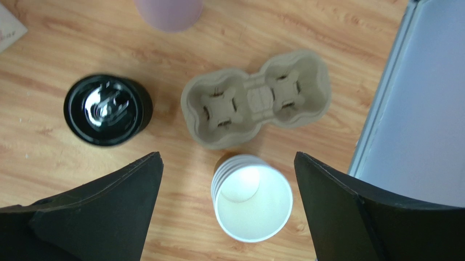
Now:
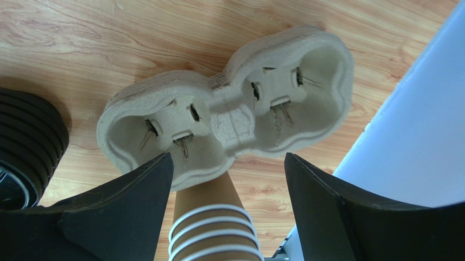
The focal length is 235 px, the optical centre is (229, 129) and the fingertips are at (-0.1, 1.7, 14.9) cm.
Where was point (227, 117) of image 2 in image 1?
[257, 91]
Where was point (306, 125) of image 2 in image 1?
[305, 109]
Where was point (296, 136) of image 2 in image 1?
[300, 114]
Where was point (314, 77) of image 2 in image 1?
[306, 80]
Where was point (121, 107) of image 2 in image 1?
[200, 77]
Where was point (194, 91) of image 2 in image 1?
[239, 72]
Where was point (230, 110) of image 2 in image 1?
[259, 87]
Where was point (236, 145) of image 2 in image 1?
[262, 118]
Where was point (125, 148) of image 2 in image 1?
[194, 107]
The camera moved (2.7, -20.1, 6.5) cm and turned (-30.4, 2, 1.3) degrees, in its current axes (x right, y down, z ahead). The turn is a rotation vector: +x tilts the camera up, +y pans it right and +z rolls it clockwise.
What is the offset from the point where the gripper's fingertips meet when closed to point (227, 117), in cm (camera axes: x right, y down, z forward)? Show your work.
Same point in image 1: (257, 91)
Lens distortion: small
Without the rotation = (257, 91) rotated by (30.4, -2, -1.3) degrees = (252, -66)
Disparity in y = -66 - 117 = -183 px
Pixels from centre = -66 - 129 = -195 px
Depth = (focal length × move down - pixels from centre × move ahead) / disparity = (235 × (-20.1) - (-195) × 6.5) / (-183) = (-4723.5 - (-1267.5)) / (-183) = -3456 / (-183) = 18.9 cm
Right of the camera = (x - centre x) × depth / focal length = (227 - 229) × 18.9 / 235 = -0.2 cm
Down from the camera = (y - centre y) × depth / focal length = (117 - 129) × 18.9 / 235 = -1.0 cm
From the fingertips = (right, down, depth) - fingertips = (-0.2, -1.0, 18.9) - (-0.1, 1.7, 14.9) = (-0.1, -2.7, 4.0) cm
Between the fingers? no
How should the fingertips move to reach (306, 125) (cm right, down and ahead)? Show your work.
Same point in image 1: (305, 109)
Lens distortion: small
Without the rotation = (305, 109) rotated by (30.4, -2, -1.3) degrees = (309, -38)
Disparity in y = -38 - 125 = -163 px
Pixels from centre = -38 - 129 = -167 px
Depth = (focal length × move down - pixels from centre × move ahead) / disparity = (235 × (-20.1) - (-167) × 6.5) / (-163) = (-4723.5 - (-1085.5)) / (-163) = -3638 / (-163) = 22.3 cm
Right of the camera = (x - centre x) × depth / focal length = (306 - 229) × 22.3 / 235 = 7.3 cm
Down from the camera = (y - centre y) × depth / focal length = (125 - 129) × 22.3 / 235 = -0.4 cm
From the fingertips = (right, down, depth) - fingertips = (7.3, -0.4, 22.3) - (-0.1, 1.7, 14.9) = (7.4, -2.1, 7.4) cm
Between the fingers? no
